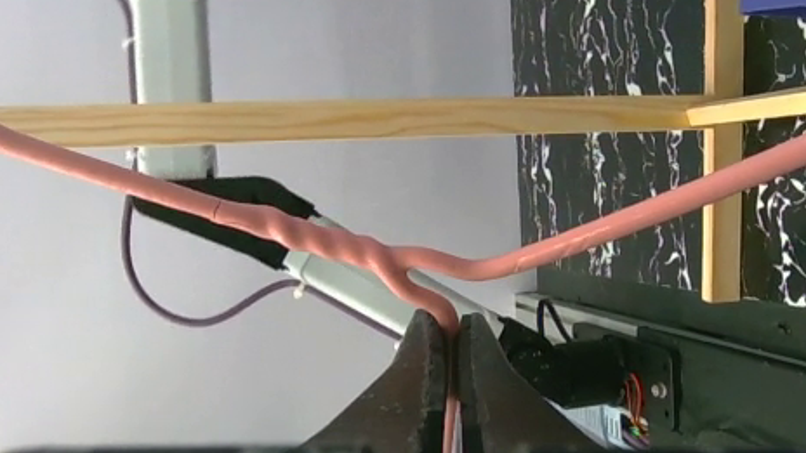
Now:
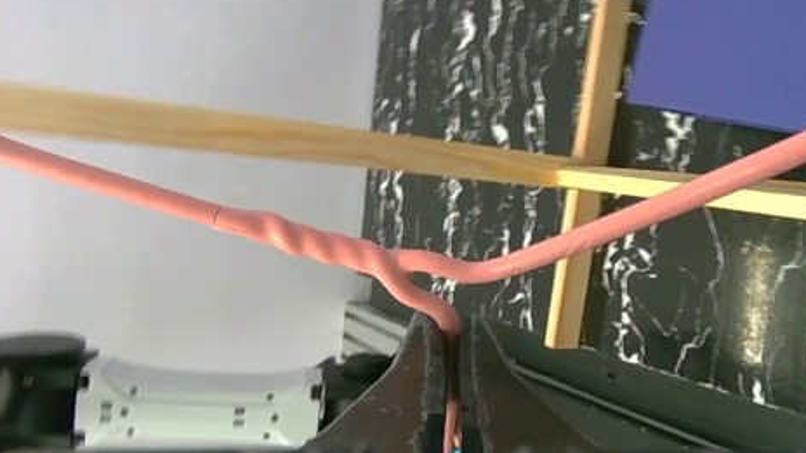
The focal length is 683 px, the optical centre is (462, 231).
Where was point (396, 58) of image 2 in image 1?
[529, 41]
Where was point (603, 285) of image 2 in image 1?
[758, 227]
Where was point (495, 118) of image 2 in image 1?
[627, 77]
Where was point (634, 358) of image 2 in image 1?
[802, 301]
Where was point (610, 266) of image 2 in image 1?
[763, 205]
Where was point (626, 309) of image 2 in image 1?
[786, 249]
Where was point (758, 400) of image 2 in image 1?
out of view
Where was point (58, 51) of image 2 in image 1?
[228, 94]
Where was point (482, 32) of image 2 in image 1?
out of view
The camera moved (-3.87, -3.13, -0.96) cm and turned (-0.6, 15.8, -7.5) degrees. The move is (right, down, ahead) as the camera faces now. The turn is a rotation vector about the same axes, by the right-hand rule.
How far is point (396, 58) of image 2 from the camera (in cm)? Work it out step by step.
Same point in image 1: (529, 41)
Lens distortion: small
Corrected for the turn = (529, 41) rotated by (0.6, -15.8, 7.5) degrees = (365, 30)
Shift in x = 365 − 396 = -31 px
Pixels from centre = 365 − 462 = -97 px
Depth = (focal length × move right − pixels from centre × move ahead) / shift = (683 × (-3.87) − (-97) × (-0.96)) / (-31) = (-2643.21 − 93.12) / (-31) = -2736.33 / (-31) = 88.3 cm
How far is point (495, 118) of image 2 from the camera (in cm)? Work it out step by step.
Same point in image 1: (627, 77)
Lens distortion: small
Corrected for the turn = (627, 77) rotated by (0.6, -15.8, 7.5) degrees = (455, 84)
Shift in x = 455 − 495 = -40 px
Pixels from centre = 455 − 462 = -7 px
Depth = (focal length × move right − pixels from centre × move ahead) / shift = (683 × (-3.87) − (-7) × (-0.96)) / (-40) = (-2643.21 − 6.72) / (-40) = -2649.93 / (-40) = 66.2 cm
